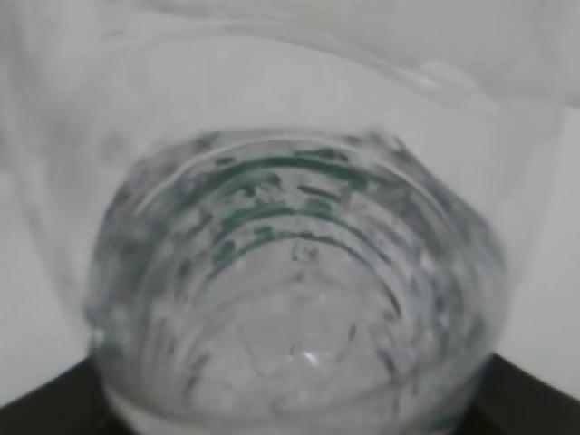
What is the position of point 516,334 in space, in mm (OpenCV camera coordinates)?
(98, 58, 195)

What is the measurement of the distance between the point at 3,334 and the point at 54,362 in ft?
0.101

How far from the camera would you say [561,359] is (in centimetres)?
18.6

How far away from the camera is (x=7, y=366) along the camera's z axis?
0.181 metres

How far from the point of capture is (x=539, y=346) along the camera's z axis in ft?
0.626

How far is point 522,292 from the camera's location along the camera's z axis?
214mm

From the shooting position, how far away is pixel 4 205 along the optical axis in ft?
0.848

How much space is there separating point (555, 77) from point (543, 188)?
0.438 feet

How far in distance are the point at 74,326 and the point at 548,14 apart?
15.19 inches

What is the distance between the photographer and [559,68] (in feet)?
1.172

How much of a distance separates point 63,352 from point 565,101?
0.393m

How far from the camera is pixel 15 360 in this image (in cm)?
18.3

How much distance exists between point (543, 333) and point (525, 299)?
0.019 metres

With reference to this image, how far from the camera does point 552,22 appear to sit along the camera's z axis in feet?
1.141

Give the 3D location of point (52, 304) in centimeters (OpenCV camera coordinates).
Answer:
(-11.0, 4.7, 20.6)

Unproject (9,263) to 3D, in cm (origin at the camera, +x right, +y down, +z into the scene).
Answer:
(-14.2, 3.1, 22.6)

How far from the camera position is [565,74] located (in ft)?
1.174

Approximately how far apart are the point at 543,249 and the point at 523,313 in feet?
0.161
